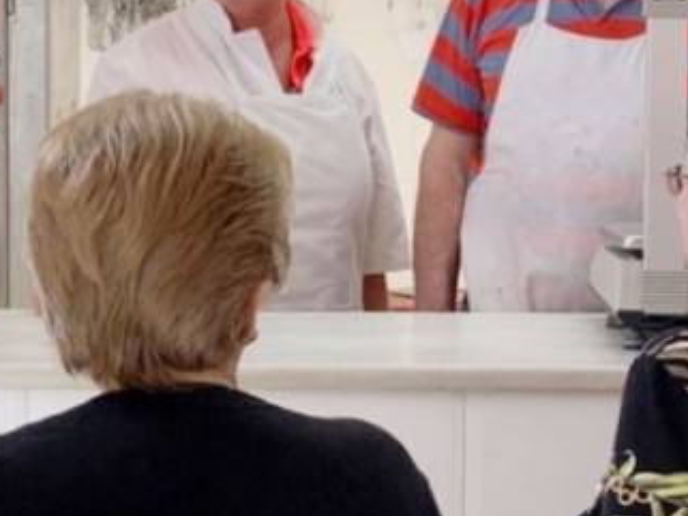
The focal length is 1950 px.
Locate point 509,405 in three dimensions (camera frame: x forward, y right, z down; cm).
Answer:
(276, 23, 21)

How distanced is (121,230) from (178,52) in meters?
2.71

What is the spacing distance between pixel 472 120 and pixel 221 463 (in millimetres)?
2672

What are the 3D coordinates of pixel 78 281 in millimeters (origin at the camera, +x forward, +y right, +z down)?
(1678, -226, 20)

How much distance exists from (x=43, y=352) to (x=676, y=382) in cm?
117

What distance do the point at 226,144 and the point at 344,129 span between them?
8.79 feet

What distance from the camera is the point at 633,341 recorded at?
297 cm

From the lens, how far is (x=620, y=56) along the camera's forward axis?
407cm

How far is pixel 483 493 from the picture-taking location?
276 centimetres

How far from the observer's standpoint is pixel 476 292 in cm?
426

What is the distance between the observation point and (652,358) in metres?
2.07

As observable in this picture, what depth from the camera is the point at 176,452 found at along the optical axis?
1645mm

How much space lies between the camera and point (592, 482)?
2756mm

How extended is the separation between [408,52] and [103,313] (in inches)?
200

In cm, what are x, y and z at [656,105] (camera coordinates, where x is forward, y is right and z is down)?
(289, 47, -23)

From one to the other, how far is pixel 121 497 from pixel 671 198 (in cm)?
142

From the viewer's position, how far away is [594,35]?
4100mm

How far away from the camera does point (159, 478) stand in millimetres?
1635
